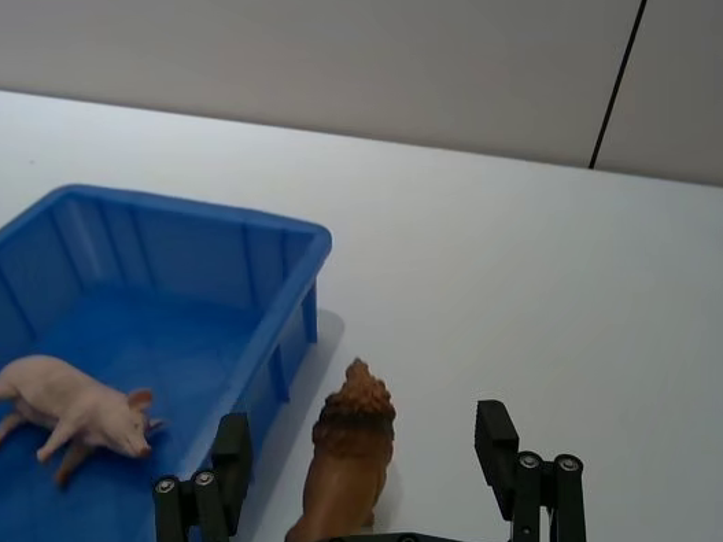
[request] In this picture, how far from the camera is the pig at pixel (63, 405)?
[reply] about 9.8 inches
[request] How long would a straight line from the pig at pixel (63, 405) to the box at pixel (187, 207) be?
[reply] about 4.9 inches
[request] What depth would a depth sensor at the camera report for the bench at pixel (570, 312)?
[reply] about 14.2 inches
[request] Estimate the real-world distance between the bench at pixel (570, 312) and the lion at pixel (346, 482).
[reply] about 8.6 inches
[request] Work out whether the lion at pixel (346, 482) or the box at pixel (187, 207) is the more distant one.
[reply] the box
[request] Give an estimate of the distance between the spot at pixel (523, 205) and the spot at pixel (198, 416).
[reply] about 12.3 inches
